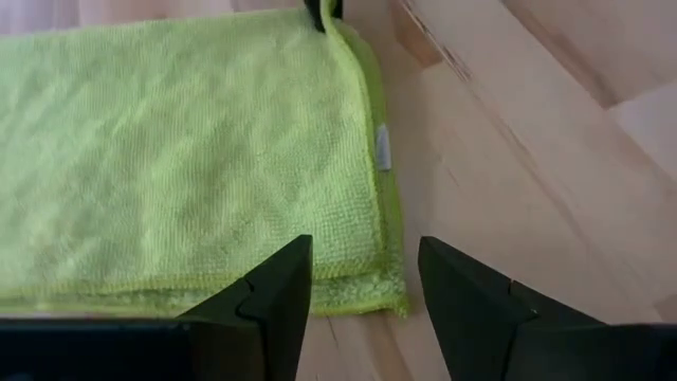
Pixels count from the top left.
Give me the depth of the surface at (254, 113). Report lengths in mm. 164 mm
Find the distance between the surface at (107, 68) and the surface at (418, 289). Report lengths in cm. 19.8 cm
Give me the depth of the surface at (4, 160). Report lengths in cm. 17.1 cm
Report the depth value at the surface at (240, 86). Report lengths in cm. 17.1 cm
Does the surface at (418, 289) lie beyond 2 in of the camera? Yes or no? yes
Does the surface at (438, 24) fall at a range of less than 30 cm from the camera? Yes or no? yes
